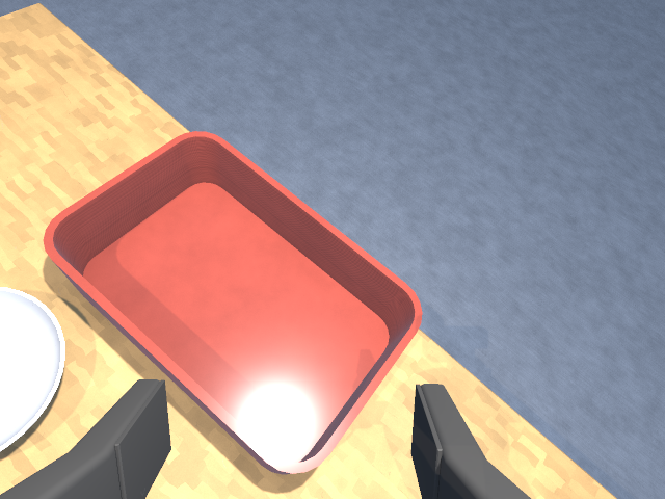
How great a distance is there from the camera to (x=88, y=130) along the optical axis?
0.457 meters

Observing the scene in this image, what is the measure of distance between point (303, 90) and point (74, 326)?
4.356ft

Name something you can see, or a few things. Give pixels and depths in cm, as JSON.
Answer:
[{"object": "bin", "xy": [239, 295], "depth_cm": 39.8}]

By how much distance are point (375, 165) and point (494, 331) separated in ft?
2.090

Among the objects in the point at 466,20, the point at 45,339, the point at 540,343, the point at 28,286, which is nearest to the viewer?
the point at 45,339

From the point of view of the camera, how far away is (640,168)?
1.667 m

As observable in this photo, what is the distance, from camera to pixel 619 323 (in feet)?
4.278

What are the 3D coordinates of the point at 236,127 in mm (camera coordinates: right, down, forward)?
(-313, -398, 1386)

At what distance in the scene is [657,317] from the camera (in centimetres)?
134.2

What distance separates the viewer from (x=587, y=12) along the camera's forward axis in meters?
2.166

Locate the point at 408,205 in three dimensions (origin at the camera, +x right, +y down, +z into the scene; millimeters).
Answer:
(246, -142, 1367)

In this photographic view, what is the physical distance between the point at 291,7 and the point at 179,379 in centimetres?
180.1

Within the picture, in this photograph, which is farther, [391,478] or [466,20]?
[466,20]

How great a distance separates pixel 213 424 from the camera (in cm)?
34.6

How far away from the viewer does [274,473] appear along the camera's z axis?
33.8 centimetres

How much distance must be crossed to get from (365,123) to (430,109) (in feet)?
0.931

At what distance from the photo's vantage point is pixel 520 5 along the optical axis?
2.076m
